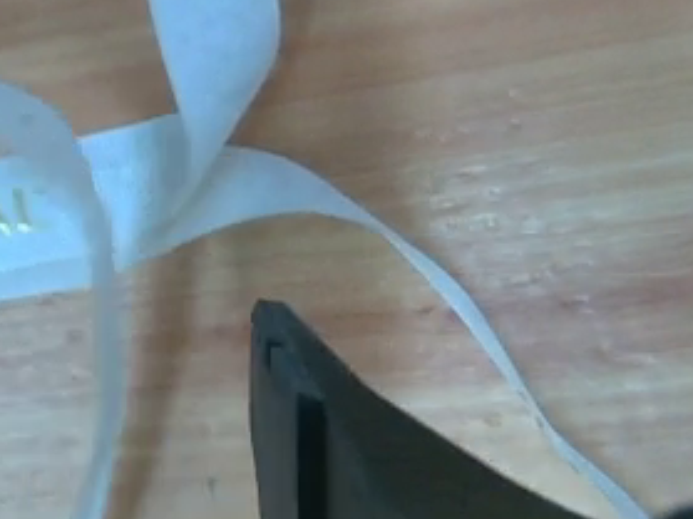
Prompt: From this vantage point, how far off is the point at (x=584, y=36)?
A) 5.0 inches B) 21.1 inches C) 13.0 inches D) 8.0 inches
Response: D

Prompt: From this vantage point, how far off is the point at (x=522, y=388)?
A) 4.1 inches B) 8.3 inches
Response: B

Prompt: From this vantage point, how far off is the point at (x=582, y=63)?
A) 3.4 inches B) 8.1 inches C) 5.3 inches
Response: B

Prompt: From this vantage point, how far off is the point at (x=371, y=309)?
A) 4.8 inches B) 8.3 inches
Response: B

Prompt: From this vantage point, how far off is the point at (x=117, y=413)?
A) 18.5 inches B) 8.5 inches
Response: B

Prompt: From this vantage point, how far off is the point at (x=132, y=13)?
A) 3.8 inches B) 8.1 inches C) 1.8 inches D) 0.8 inches
Response: B

Prompt: Depth reading at the point at (x=661, y=257)?
A) 5.7 inches B) 8.2 inches
Response: B

Prompt: How far from the point at (x=117, y=413) is the point at (x=132, y=13)?
A) 3.2 inches B) 6.4 inches C) 1.6 inches D) 0.8 inches
Response: A

